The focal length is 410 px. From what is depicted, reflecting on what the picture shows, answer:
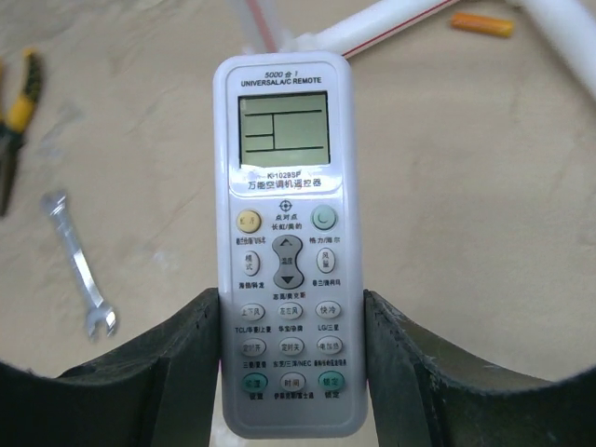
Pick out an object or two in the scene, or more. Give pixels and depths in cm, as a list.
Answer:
- remote control (284, 186): 13.4 cm

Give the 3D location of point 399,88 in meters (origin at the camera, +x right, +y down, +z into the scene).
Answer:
(0.075, -0.099, 0.299)

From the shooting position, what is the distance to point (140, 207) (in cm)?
31.7

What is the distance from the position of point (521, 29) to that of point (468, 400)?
1.046 feet

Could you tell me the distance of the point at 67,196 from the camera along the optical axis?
1.097 ft

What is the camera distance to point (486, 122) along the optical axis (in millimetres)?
278

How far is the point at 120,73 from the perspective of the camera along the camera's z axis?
361 mm

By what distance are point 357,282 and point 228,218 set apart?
1.85 inches

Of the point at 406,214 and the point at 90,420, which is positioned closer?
the point at 90,420

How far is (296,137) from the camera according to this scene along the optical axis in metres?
0.135

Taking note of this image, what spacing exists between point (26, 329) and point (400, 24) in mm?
362

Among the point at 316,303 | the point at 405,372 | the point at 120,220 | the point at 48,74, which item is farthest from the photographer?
the point at 48,74

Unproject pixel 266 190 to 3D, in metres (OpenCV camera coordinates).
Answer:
(-0.010, -0.011, 0.134)

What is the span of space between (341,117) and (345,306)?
62mm

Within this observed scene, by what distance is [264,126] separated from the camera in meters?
0.137

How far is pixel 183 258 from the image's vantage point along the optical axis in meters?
0.296

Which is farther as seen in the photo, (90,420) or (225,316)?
(225,316)

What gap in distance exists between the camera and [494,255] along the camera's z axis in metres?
0.253
